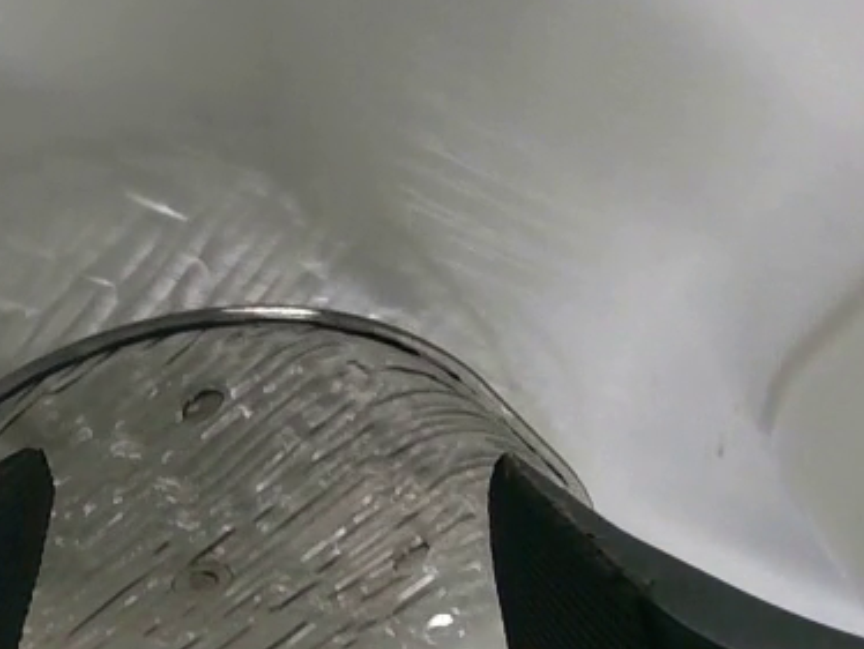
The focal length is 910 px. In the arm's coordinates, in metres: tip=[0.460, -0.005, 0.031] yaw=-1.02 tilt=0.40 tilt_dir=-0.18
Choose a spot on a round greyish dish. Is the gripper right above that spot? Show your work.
Round greyish dish: at (262, 631)
Spot straight below the gripper: (250, 429)
Error right in the image ≈ 0.001 m
Error up in the image ≈ -0.055 m
Image right, in the arm's axes = (cos(yaw), sin(yaw)) = (cos(-1.02), sin(-1.02)) = (0.523, -0.852)
Image up, in the arm's axes = (-sin(yaw), cos(yaw)) = (0.852, 0.523)
Move = error right * image right + error up * image up = 0.001 * (0.523, -0.852) + (-0.055) * (0.852, 0.523) = (-0.046, -0.030) m
Goal = tip + move = (0.460, -0.005) + (-0.046, -0.030) = (0.414, -0.035) m
Length of the move = sqrt((-0.046)^2 + (-0.030)^2) = 0.055 m
Lined up (within 0.02 m)? 0.055 >= 0.02, so no
